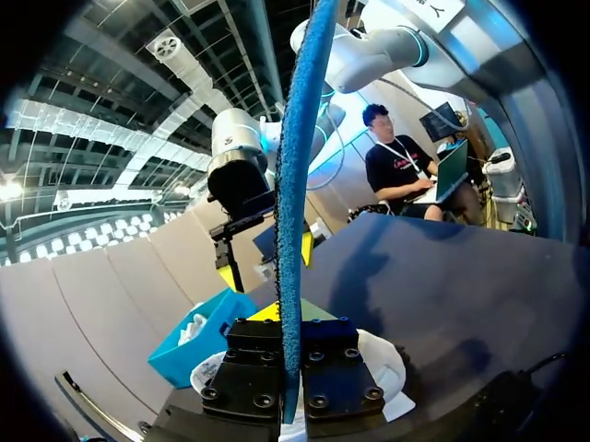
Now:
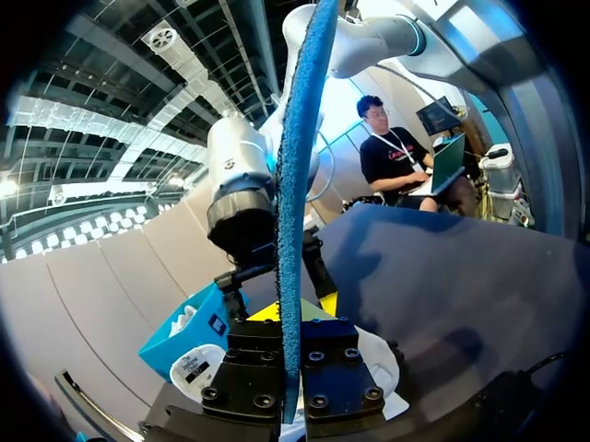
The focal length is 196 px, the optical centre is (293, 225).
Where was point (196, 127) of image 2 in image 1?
[201, 135]
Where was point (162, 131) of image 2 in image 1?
[168, 139]
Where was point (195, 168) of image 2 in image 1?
[201, 176]
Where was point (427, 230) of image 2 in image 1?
[432, 239]
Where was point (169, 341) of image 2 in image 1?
[179, 348]
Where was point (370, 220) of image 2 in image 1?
[375, 229]
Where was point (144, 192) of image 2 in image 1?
[149, 200]
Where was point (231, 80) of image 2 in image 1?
[236, 89]
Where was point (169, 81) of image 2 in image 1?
[174, 90]
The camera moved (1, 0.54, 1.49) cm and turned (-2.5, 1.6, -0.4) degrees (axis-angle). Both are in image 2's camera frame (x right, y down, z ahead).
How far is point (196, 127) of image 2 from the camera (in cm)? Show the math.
In image 1: (201, 135)
Lens distortion: too large to triangulate
Depth ≈ 533.7 cm
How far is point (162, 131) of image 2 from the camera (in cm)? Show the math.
In image 1: (168, 139)
Lens distortion: too large to triangulate
Depth ≈ 417.1 cm
